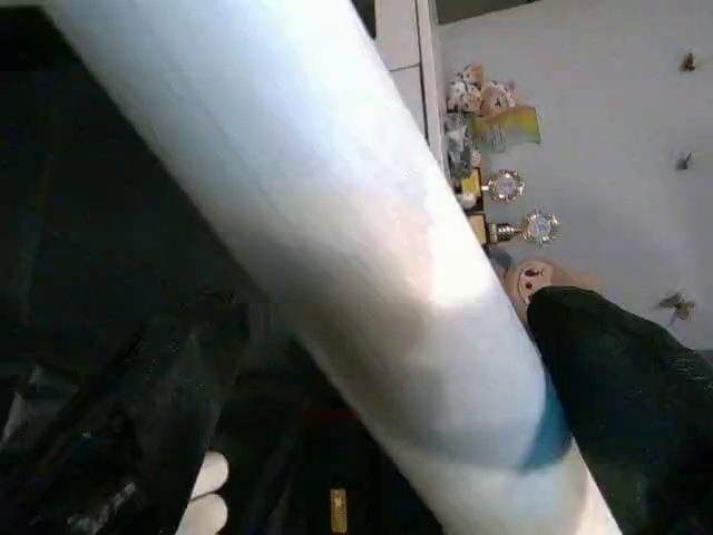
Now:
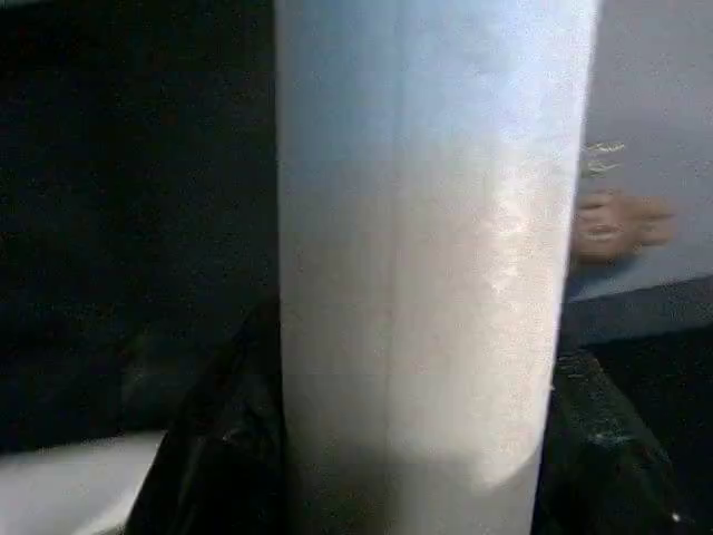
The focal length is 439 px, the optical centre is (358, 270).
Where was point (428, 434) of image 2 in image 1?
out of view
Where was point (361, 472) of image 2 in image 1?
out of view
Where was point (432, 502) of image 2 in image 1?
out of view
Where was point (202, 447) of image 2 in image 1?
on the gripper
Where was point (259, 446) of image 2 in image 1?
on the gripper
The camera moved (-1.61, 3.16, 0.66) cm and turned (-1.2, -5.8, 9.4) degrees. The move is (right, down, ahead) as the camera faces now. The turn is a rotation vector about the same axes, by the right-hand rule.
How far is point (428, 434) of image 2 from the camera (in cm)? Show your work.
Same point in image 1: out of view, so can't triangulate
Depth ≈ 6.5 cm
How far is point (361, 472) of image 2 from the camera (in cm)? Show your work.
Same point in image 1: out of view, so can't triangulate
Depth ≈ 6.8 cm
